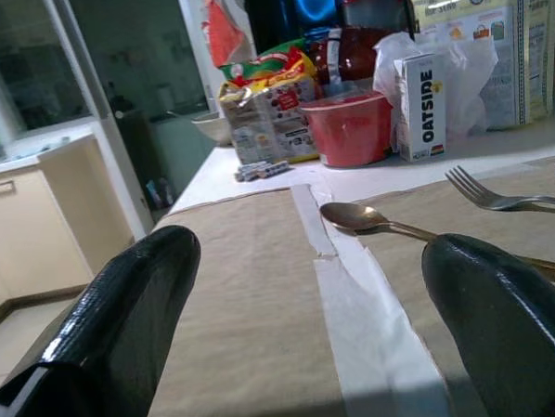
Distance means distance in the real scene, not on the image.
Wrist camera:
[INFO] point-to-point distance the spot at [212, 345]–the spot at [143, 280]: 7 in
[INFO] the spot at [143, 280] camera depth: 3 in
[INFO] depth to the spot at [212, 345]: 9 in
